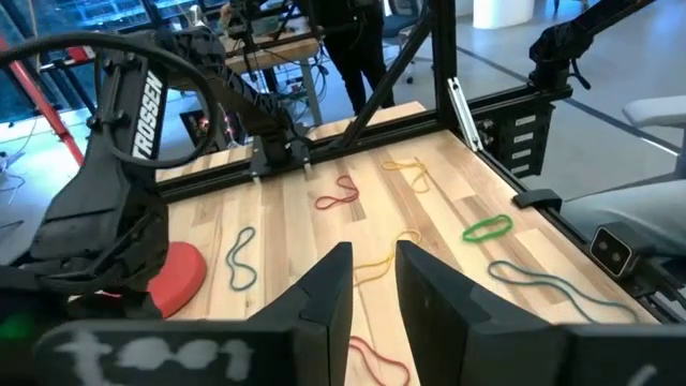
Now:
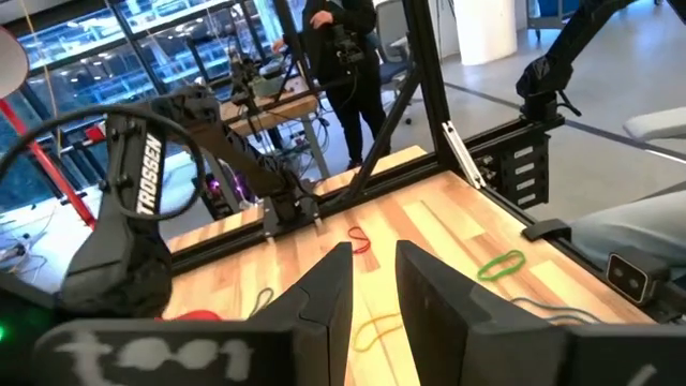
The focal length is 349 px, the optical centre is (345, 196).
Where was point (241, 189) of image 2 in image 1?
[231, 130]
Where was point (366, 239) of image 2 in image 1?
[354, 189]
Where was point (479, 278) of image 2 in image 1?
[464, 238]
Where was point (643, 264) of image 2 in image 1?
[630, 239]
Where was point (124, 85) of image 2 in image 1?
[113, 4]
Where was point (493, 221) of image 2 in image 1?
[486, 185]
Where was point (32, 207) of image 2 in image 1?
[9, 125]
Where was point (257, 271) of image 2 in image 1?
[240, 210]
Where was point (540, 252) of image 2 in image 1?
[528, 219]
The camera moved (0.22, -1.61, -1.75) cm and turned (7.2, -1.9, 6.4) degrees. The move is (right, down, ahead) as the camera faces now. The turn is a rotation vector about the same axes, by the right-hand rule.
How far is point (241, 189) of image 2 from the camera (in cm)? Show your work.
In image 1: (231, 130)
Lens distortion: small
Without the rotation = (231, 130) rotated by (-7.2, 1.9, -6.4) degrees = (241, 187)
Parallax in y = 187 - 189 = -2 px, too small to triangulate
Estimated depth ≈ 217.1 cm
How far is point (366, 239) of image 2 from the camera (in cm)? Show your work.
In image 1: (354, 189)
Lens distortion: small
Without the rotation = (354, 189) rotated by (-7.2, 1.9, -6.4) degrees = (367, 231)
Parallax in y = 231 - 239 = -8 px, too small to triangulate
Estimated depth ≈ 64.5 cm
